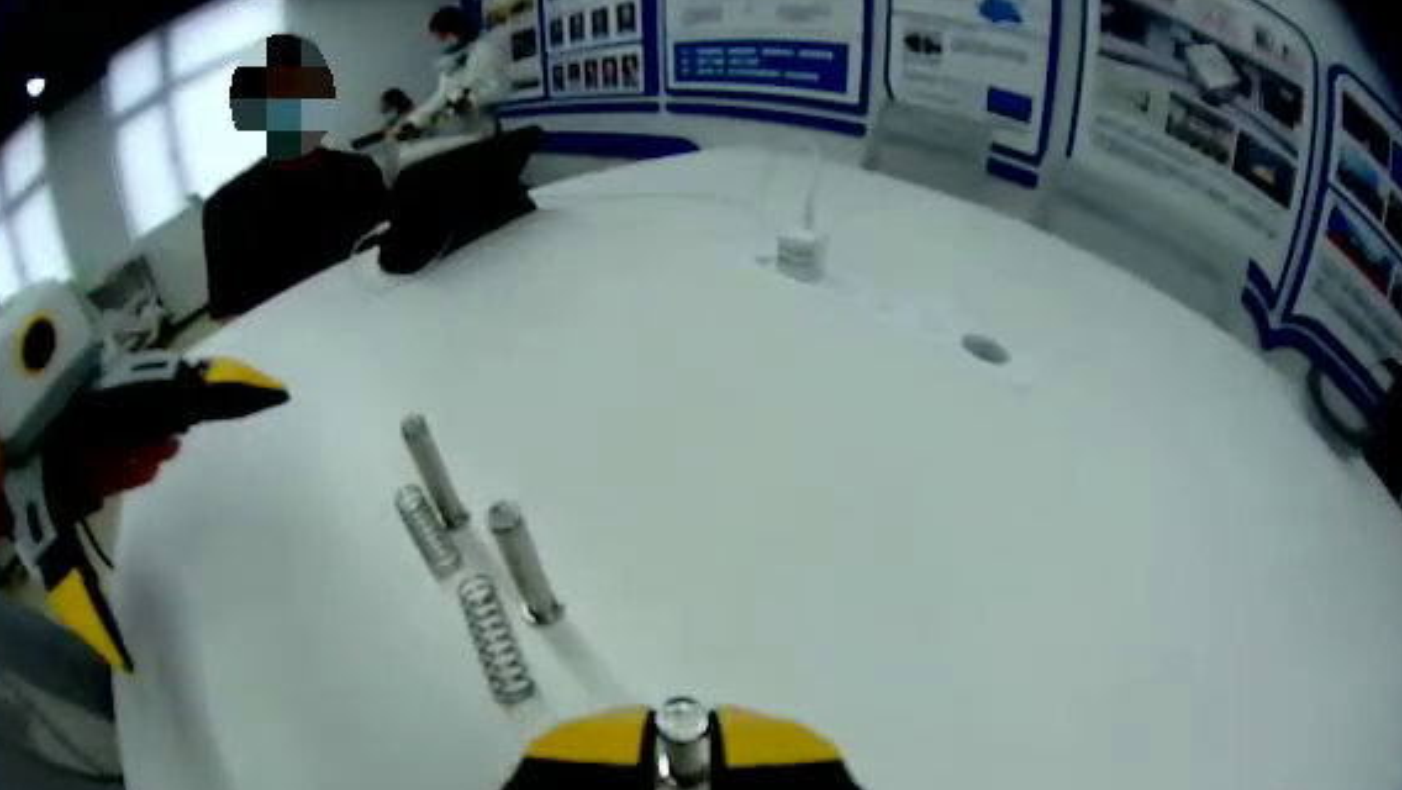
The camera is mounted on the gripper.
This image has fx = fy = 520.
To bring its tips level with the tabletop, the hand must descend 1.6in.
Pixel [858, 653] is 0.0in above the tabletop.
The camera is 6.8in above the tabletop.
